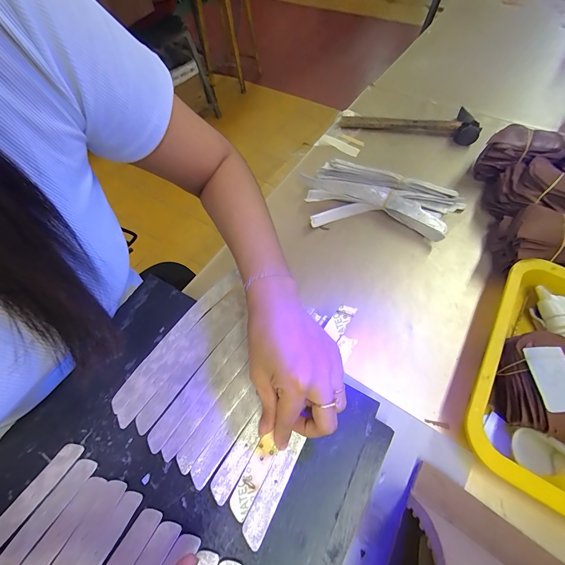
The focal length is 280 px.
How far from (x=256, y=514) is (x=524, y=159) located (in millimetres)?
557

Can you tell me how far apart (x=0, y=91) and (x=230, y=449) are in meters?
0.297

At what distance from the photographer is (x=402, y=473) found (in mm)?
280

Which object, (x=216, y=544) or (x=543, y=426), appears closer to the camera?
(x=216, y=544)

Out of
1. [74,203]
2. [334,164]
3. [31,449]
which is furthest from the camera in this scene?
[334,164]

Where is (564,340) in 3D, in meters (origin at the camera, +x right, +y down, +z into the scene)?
(0.270, 0.056, 0.269)

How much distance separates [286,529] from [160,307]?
24.8 centimetres

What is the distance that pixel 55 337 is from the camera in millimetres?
203

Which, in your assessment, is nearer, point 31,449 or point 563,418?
point 563,418

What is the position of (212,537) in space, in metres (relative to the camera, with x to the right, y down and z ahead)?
(-0.056, 0.207, 0.227)

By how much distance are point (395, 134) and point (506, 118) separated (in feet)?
0.729

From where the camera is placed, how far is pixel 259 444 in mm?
254

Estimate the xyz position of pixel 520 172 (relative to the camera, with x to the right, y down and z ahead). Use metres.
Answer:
(0.347, -0.161, 0.409)

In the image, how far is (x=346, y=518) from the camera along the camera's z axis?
24.6cm

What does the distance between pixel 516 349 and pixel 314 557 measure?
0.861 ft

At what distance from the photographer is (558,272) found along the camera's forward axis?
33.6 centimetres

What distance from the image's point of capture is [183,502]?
0.785 ft

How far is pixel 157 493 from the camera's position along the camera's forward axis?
24.3cm

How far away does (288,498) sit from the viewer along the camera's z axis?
237 mm

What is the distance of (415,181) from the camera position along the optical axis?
426mm

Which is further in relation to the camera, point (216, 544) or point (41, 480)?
point (41, 480)

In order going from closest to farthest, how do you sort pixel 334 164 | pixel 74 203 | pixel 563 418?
pixel 74 203, pixel 563 418, pixel 334 164

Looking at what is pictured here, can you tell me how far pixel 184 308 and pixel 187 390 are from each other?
0.094 m
